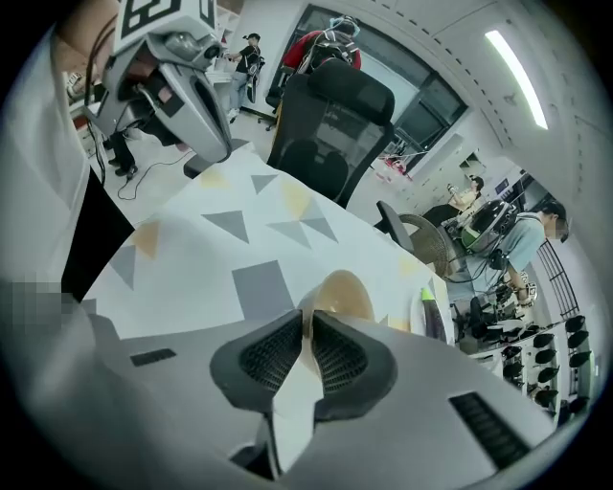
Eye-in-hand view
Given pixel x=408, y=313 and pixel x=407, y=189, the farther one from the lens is pixel x=407, y=189.
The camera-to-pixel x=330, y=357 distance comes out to 8 centimeters.
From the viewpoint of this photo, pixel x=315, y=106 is 47 centimeters away.
